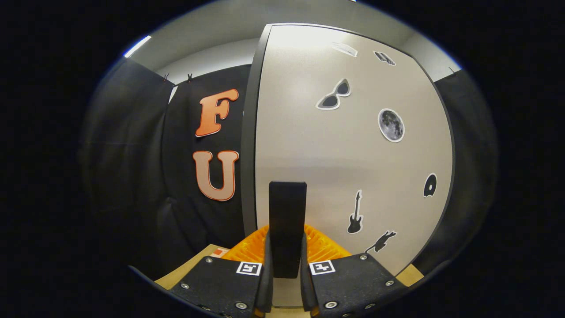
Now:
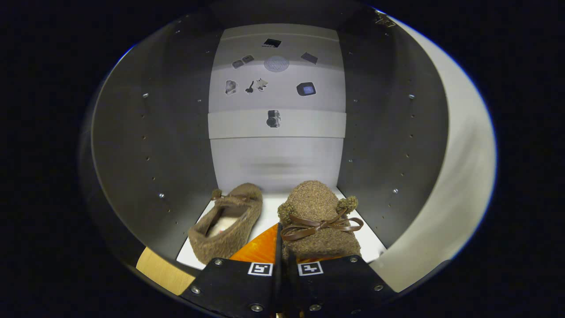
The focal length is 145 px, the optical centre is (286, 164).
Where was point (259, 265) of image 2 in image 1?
on the gripper
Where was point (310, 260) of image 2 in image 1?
on the gripper
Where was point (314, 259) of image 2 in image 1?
on the gripper
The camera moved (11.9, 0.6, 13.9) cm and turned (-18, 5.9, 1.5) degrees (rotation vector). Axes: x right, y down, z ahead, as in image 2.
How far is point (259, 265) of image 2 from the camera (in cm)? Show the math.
Same point in image 1: it moves with the camera, so can't triangulate
Estimated depth ≈ 6.2 cm
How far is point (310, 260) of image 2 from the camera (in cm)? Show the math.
Same point in image 1: it moves with the camera, so can't triangulate
Estimated depth ≈ 7.7 cm
